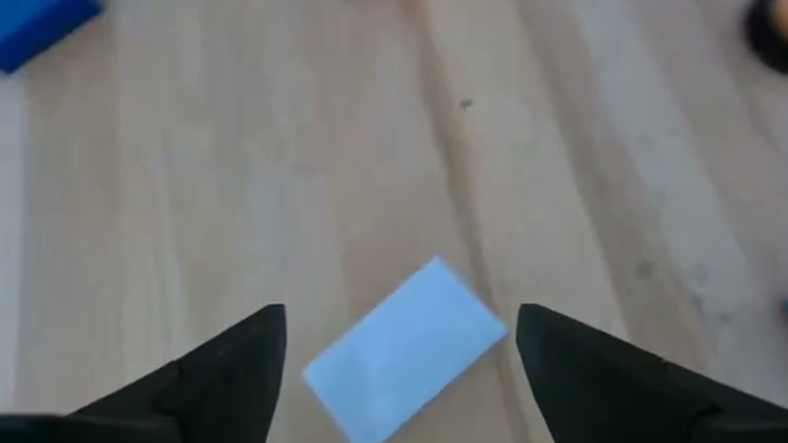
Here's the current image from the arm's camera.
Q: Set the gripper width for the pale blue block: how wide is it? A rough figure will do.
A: 0.03 m
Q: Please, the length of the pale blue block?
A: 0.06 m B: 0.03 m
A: A
